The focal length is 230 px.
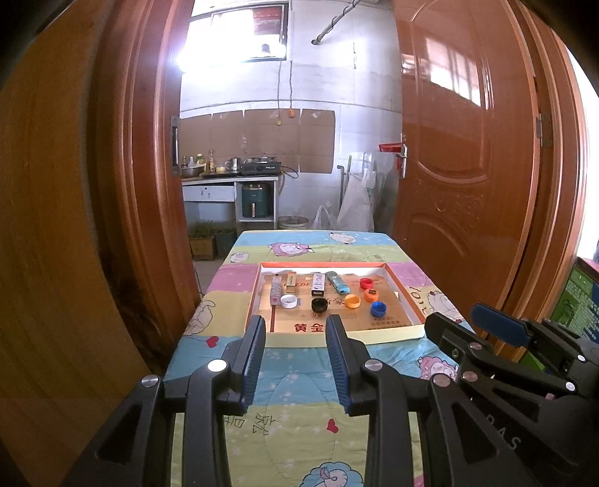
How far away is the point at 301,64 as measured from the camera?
1.671m

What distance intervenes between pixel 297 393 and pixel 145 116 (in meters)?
0.418

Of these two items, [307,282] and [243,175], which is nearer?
[307,282]

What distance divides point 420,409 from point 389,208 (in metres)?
1.846

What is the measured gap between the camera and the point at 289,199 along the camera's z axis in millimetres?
2217

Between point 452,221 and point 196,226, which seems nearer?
point 452,221

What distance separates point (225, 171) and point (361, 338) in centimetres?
210.8

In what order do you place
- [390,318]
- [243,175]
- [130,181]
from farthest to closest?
[243,175], [390,318], [130,181]

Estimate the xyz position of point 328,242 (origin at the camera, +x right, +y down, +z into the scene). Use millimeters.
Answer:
(99, -60, 730)

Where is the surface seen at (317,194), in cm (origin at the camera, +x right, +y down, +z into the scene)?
(19.8, -66.5, 221.5)

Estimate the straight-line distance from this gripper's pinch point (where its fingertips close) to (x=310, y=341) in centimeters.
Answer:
22.0

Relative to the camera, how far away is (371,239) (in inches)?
30.55

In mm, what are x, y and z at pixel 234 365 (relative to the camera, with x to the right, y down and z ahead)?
(-24, 40, 80)

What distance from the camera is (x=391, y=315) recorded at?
1.313 feet

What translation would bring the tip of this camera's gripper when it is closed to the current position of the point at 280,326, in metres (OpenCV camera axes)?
(-0.029, 0.074, 0.248)

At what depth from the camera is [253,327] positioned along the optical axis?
10.6 cm

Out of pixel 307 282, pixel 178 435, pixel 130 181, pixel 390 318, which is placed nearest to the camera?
pixel 178 435

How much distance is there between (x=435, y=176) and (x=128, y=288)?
1072mm

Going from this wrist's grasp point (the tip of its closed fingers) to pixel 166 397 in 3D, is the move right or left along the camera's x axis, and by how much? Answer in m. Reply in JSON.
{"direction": "left", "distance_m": 0.047}

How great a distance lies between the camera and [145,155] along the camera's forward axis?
0.233m

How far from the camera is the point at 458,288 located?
0.702 meters

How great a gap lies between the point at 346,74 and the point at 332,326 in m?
2.551

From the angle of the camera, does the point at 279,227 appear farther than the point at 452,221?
Yes

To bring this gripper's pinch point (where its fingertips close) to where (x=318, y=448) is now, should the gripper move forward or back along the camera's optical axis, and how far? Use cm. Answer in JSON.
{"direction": "forward", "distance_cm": 6.2}

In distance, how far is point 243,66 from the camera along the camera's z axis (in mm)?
1658

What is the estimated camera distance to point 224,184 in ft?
5.639

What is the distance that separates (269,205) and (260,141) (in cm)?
73.4
